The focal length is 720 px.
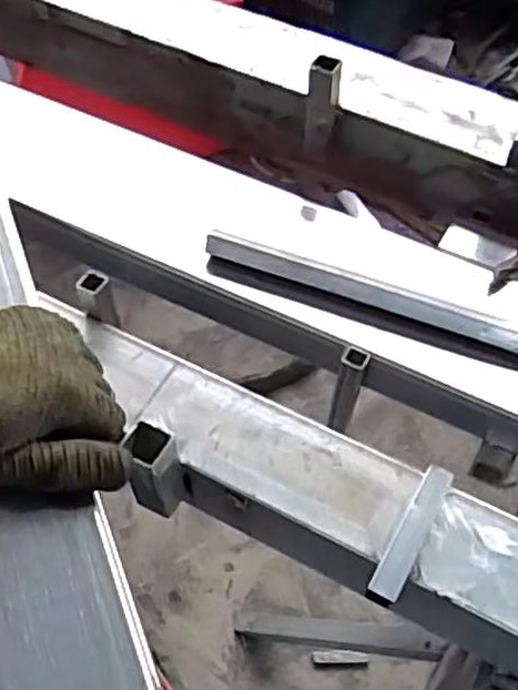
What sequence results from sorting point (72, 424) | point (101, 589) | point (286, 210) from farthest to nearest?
point (286, 210) → point (72, 424) → point (101, 589)

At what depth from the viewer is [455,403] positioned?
24.26 inches

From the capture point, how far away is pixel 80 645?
0.371 meters

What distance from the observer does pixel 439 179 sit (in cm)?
75.9

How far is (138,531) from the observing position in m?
1.238

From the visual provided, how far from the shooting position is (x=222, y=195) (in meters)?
0.772

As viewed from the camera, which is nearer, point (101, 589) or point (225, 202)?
point (101, 589)

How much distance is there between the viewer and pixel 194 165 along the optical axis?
780 millimetres

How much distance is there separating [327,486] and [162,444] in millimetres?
123

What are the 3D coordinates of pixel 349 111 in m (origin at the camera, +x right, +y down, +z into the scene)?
(0.092, -0.227, 0.763)

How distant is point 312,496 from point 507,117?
453mm

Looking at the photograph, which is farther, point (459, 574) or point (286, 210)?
point (286, 210)

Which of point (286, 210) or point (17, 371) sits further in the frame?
point (286, 210)

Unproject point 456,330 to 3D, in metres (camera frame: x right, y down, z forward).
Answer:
(0.171, -0.009, 0.629)

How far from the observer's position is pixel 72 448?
417mm

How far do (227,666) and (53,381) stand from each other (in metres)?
0.856

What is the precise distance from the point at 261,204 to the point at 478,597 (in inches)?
17.78

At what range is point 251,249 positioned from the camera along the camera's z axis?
26.63 inches

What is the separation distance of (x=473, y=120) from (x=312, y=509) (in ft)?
1.510

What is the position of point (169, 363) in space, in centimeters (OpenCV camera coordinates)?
(-7.1, 1.8, 57.9)

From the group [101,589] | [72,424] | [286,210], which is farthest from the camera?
[286,210]

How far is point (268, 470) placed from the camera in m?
0.519

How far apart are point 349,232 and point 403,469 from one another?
293 millimetres
